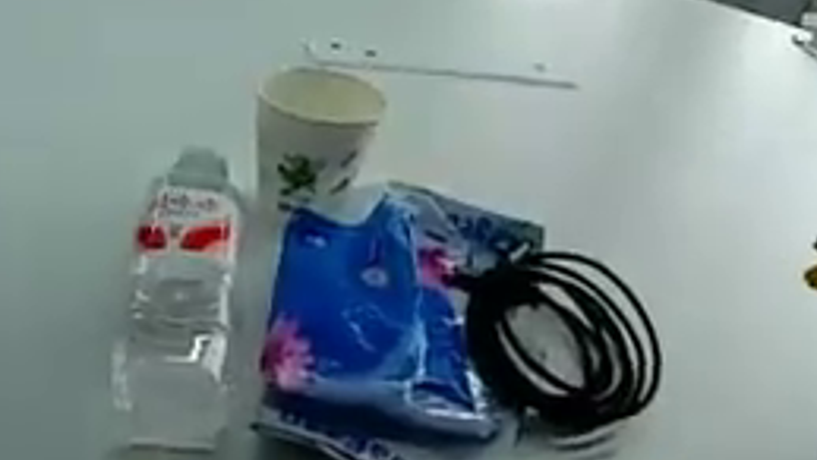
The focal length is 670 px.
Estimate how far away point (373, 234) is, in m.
0.350
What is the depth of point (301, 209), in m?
0.373
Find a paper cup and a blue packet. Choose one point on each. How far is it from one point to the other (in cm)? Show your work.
Paper cup: pixel (320, 152), depth ≈ 35.3 cm
Blue packet: pixel (364, 341), depth ≈ 28.7 cm
Offset in the image plane ≈ 9.4 cm
Depth offset = 35.3 − 28.7 = 6.6 cm
Straight-line distance = √(offset in the image plane² + depth offset²) = √(9.4² + 6.6²) = 11.5 cm
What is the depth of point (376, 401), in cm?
26.5
